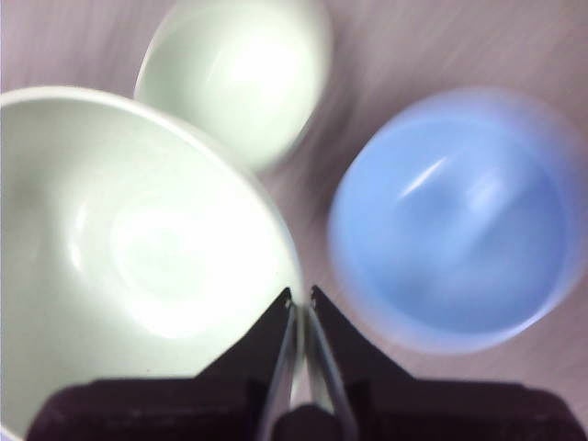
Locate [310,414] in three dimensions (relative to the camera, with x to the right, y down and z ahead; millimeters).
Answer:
(2, 34, 72)

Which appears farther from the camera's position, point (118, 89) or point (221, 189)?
point (118, 89)

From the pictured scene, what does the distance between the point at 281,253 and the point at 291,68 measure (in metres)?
0.215

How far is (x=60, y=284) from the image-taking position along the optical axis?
0.178m

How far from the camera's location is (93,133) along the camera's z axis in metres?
0.149

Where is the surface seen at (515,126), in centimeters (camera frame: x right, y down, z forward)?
(11.4, -4.9, 22.1)

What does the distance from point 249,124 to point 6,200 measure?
196 mm

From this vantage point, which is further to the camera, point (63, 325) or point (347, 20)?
point (347, 20)

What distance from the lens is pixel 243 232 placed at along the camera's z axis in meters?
0.160

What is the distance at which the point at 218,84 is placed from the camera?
1.094 feet

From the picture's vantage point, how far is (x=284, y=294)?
12.2 centimetres

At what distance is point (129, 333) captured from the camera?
0.597ft

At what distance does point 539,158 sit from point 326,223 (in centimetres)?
14.5

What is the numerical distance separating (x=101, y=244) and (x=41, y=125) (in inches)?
2.26

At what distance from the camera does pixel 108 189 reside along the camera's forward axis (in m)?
0.170

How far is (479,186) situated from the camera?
0.878 ft

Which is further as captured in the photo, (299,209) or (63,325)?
(299,209)

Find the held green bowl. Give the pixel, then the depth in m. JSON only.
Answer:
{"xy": [139, 249], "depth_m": 0.178}
